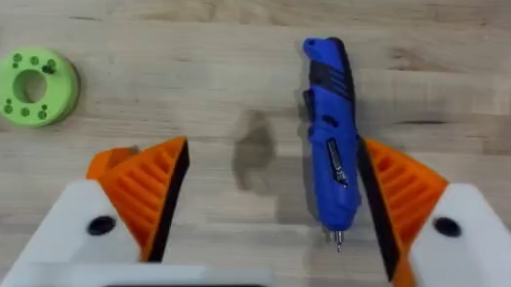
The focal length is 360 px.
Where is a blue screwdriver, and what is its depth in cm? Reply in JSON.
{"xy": [329, 95], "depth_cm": 38.0}
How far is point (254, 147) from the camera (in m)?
0.417
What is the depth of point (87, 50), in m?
0.419
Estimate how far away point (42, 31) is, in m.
0.420
